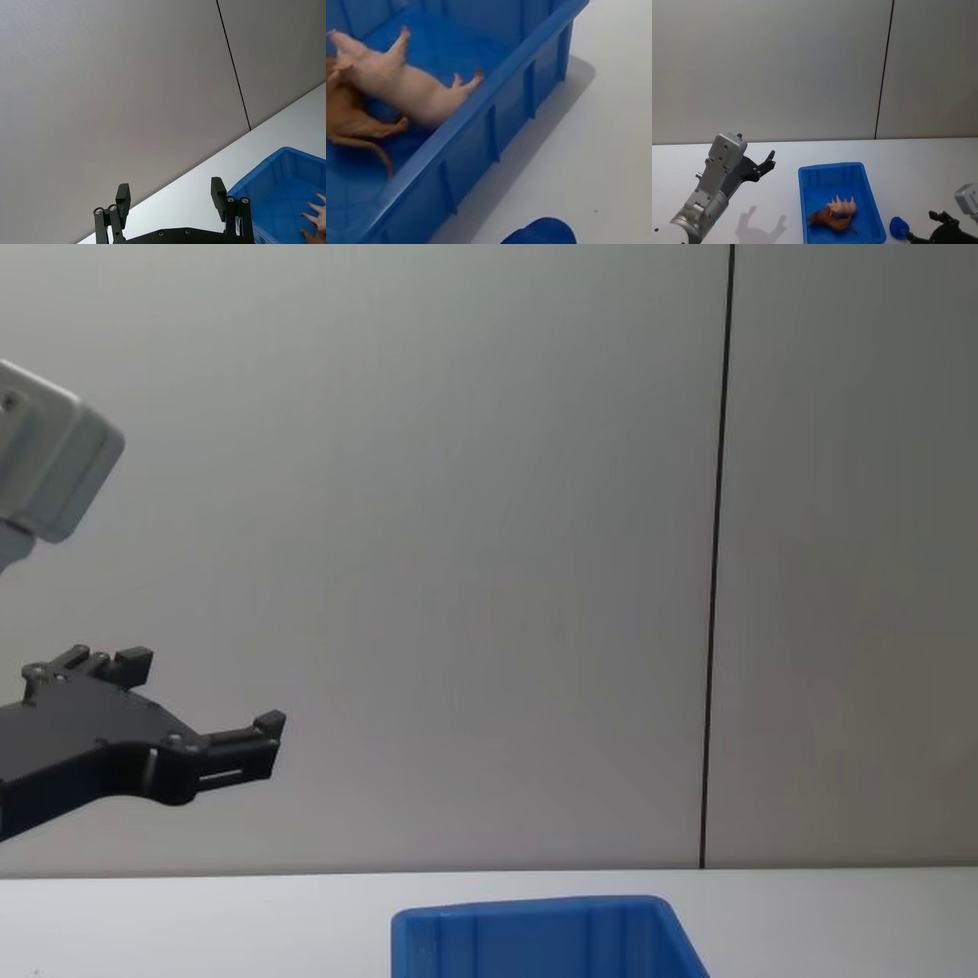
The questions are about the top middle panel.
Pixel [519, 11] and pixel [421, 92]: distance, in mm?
109 mm
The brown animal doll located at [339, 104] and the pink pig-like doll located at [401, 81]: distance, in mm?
41 mm
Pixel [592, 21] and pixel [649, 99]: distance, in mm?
104 mm
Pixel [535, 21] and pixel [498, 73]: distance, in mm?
108 mm
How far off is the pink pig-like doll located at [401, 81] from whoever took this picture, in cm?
29.1 cm
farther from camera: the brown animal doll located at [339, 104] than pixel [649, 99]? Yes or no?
no
